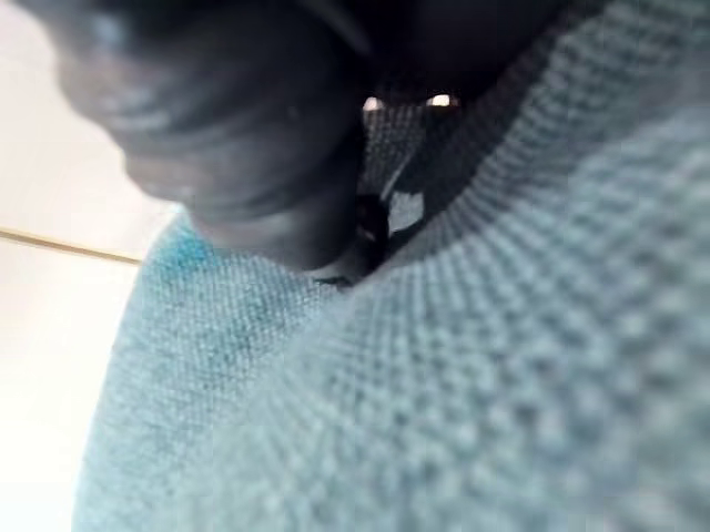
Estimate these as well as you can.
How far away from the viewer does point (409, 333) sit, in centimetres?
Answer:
6.9 cm
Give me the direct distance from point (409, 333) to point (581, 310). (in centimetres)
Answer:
3.3 cm
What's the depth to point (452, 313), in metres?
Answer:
0.066 m
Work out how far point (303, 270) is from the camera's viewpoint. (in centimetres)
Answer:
8.8 cm
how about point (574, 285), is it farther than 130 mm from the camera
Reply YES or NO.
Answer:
NO
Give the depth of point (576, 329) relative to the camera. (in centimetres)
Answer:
6.5 cm
